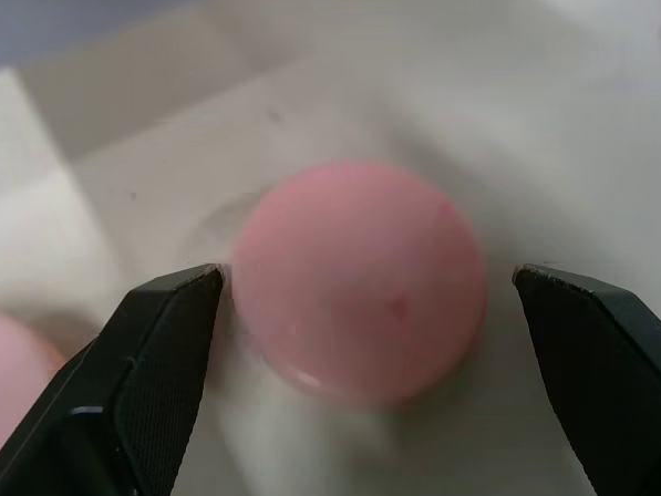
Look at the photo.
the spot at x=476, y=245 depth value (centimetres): 9.5
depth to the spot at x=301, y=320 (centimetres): 8.6
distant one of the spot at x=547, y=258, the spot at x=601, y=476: spot at x=547, y=258
